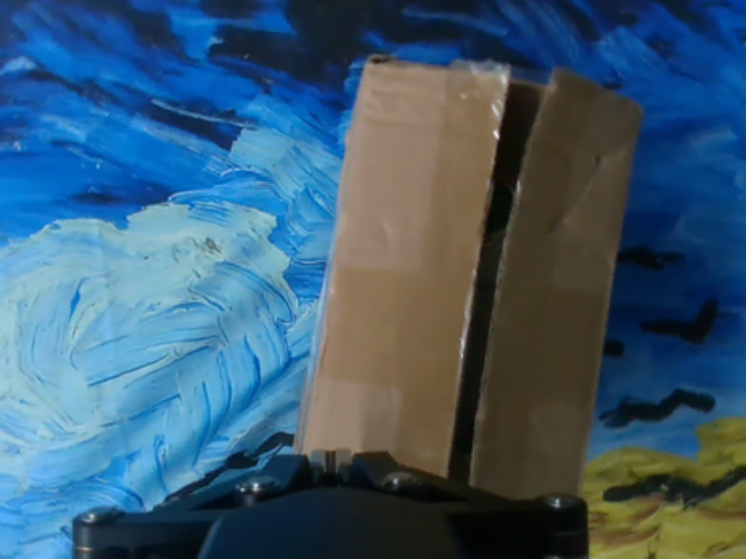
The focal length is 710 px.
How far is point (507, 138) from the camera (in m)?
0.280
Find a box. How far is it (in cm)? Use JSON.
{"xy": [487, 166], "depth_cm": 27.9}
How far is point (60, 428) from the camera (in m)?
0.413
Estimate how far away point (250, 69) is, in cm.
42.2
